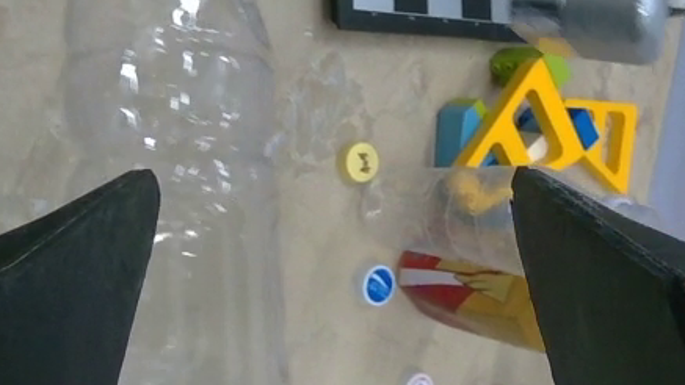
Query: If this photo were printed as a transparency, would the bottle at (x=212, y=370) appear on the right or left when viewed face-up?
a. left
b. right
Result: a
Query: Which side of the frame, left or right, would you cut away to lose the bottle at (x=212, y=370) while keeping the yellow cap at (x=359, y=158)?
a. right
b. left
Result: b
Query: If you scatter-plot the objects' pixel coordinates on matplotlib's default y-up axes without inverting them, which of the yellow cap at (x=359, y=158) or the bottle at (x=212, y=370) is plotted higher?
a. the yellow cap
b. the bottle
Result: b
